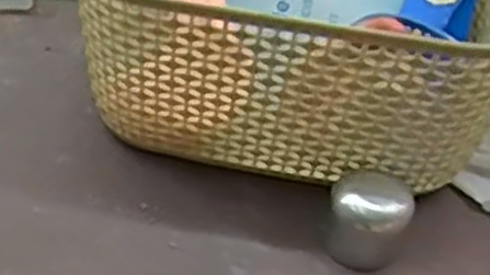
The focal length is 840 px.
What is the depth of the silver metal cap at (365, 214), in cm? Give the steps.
Endpoints: (370, 170), (370, 271)
Real size ~ 3.7 cm
Size in pixels = 271 - 170 = 101 px
Depth = focal length * real size / size in pixels = 840 * 3.7 / 101 = 30.8 cm
